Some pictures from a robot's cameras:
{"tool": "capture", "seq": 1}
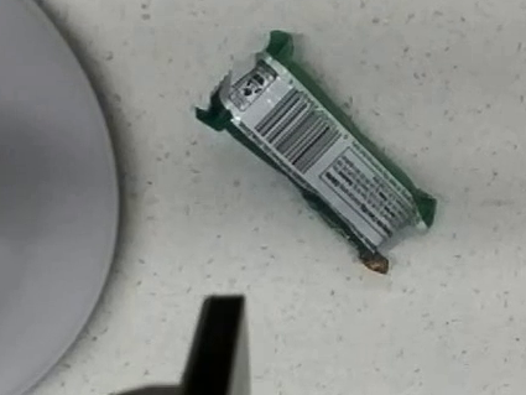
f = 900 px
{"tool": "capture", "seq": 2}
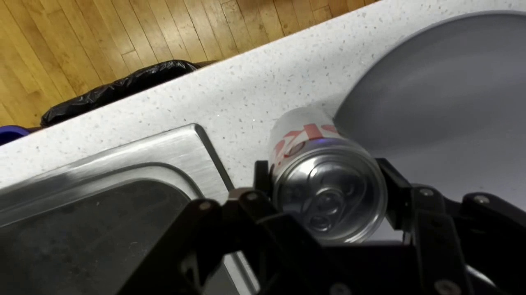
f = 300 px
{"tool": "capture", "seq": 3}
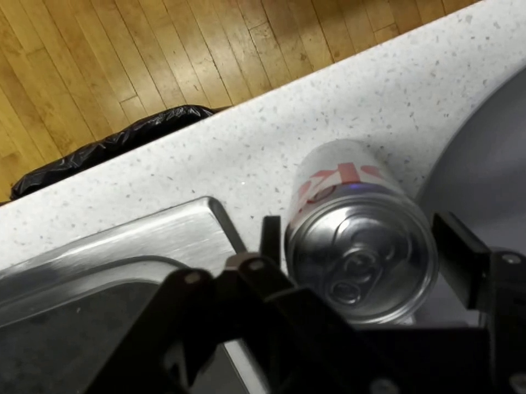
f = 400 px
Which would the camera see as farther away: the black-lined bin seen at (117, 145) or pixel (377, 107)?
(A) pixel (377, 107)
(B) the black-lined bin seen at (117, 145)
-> B
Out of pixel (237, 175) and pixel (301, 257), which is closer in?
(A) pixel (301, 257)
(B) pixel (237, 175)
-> A
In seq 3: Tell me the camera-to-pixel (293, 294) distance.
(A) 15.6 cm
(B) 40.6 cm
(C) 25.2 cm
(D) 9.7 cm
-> D
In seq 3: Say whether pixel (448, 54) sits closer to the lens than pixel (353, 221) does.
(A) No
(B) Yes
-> A
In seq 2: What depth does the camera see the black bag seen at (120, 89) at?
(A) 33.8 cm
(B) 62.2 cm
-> B
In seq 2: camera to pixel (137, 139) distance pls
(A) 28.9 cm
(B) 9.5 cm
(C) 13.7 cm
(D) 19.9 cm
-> A
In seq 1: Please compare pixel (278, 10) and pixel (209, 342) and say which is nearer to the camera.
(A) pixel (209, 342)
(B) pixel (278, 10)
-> A
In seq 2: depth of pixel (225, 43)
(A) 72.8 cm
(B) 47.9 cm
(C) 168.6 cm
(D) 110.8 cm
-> D
